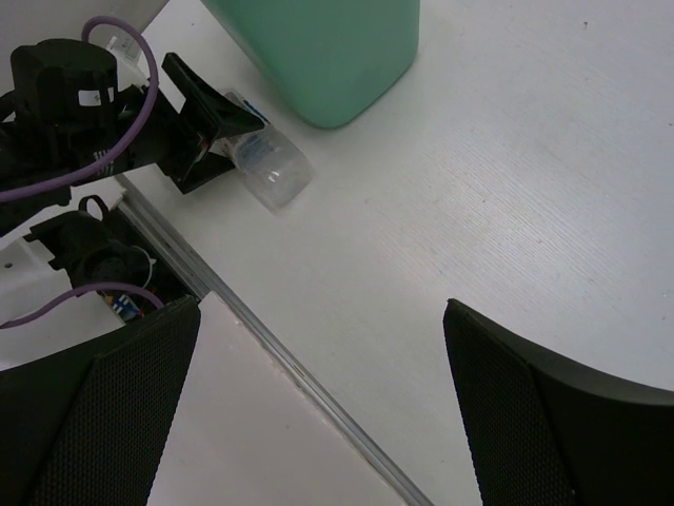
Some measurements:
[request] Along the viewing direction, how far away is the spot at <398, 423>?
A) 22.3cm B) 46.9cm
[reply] B
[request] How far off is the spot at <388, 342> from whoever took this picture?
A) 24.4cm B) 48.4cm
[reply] B
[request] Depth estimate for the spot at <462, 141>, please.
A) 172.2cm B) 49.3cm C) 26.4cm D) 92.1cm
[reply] B
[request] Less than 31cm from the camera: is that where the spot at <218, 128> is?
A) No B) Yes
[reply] A
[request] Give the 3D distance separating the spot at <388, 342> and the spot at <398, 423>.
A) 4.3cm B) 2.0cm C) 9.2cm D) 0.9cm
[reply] C
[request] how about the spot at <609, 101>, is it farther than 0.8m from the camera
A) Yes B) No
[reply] B
